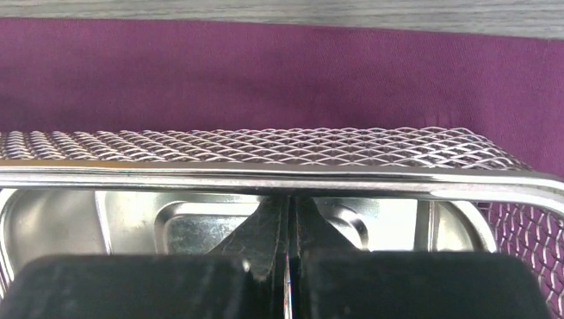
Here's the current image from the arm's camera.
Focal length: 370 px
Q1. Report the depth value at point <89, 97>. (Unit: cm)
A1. 16.1 cm

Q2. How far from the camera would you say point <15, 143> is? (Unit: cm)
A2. 13.3 cm

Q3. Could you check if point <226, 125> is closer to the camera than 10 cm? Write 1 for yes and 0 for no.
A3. 0

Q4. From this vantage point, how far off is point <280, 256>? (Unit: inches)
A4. 3.1 in

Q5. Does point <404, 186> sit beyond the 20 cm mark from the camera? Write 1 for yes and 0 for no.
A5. 0

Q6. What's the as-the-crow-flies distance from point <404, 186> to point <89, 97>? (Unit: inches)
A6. 5.5 in

